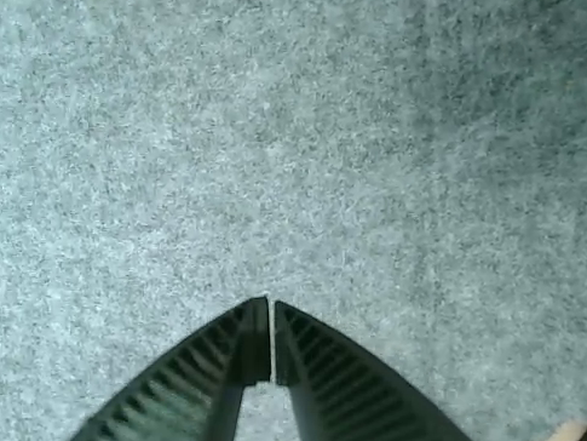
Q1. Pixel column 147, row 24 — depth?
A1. 22.9 centimeters.

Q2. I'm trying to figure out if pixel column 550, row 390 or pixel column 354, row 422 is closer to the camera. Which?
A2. Pixel column 354, row 422.

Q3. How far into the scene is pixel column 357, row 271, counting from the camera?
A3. 22.3 centimeters.

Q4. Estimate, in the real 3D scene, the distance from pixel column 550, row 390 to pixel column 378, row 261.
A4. 8.0 centimeters.

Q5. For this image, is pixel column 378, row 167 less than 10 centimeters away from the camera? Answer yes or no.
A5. No.

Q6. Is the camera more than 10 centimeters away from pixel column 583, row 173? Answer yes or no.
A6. Yes.

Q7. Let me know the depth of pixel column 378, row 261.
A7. 21.9 centimeters.

